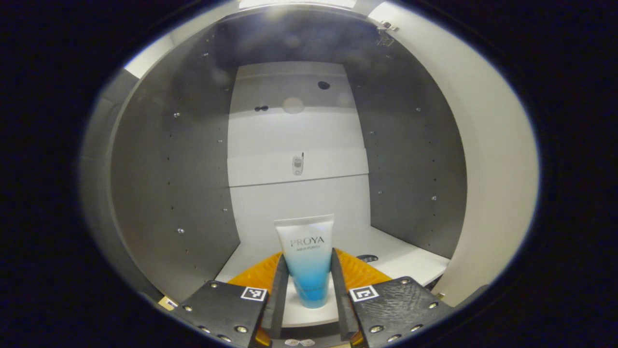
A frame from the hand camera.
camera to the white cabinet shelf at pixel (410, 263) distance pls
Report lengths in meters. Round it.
0.18 m.
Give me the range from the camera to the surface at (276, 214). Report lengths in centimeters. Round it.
37 cm.
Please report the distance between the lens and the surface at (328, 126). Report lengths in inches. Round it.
16 in.
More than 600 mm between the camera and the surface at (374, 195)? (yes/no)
No.
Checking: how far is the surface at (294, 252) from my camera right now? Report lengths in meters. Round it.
0.11 m.
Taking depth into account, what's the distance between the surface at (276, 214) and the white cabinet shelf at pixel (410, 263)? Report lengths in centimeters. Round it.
32 cm.
